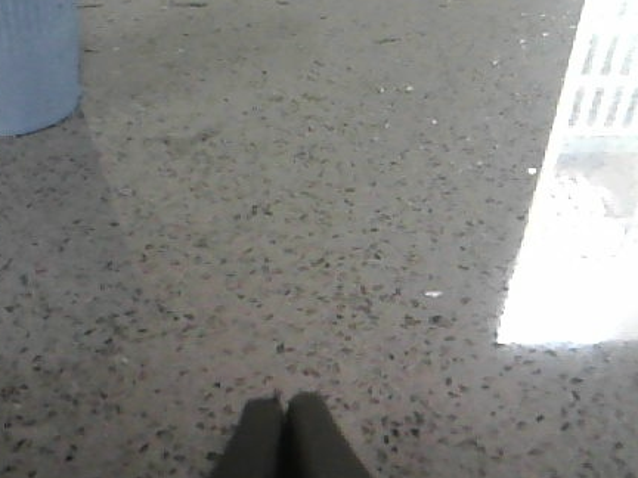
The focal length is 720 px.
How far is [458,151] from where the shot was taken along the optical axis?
269 mm

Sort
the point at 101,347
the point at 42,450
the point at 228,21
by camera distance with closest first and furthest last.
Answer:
the point at 42,450, the point at 101,347, the point at 228,21

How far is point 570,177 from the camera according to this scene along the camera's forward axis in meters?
0.256

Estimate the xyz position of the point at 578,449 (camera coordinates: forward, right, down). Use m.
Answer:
(0.160, 0.056, 0.046)

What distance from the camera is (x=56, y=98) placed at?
0.271 m

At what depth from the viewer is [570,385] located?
0.175m

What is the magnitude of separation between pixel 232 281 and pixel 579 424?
0.313ft

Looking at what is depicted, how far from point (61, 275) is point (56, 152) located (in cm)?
7.3

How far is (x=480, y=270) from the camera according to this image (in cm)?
21.1

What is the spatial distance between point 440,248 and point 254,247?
5.6 cm

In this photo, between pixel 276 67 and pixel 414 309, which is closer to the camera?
pixel 414 309

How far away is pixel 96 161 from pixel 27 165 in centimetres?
2.3

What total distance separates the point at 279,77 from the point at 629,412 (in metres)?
0.206

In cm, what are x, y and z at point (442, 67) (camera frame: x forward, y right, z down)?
(33.4, 5.6, -7.8)

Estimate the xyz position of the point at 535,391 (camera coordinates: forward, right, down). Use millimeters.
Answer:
(173, 51, 36)

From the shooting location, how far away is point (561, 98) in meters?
0.311

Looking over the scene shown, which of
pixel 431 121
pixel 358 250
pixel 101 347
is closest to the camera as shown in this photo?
pixel 101 347

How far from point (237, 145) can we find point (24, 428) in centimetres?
13.8

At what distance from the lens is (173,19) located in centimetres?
37.6

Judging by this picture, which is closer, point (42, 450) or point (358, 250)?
point (42, 450)

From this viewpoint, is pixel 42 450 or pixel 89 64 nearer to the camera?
pixel 42 450

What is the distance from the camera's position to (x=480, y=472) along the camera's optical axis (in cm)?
15.3

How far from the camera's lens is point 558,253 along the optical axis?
0.220 meters
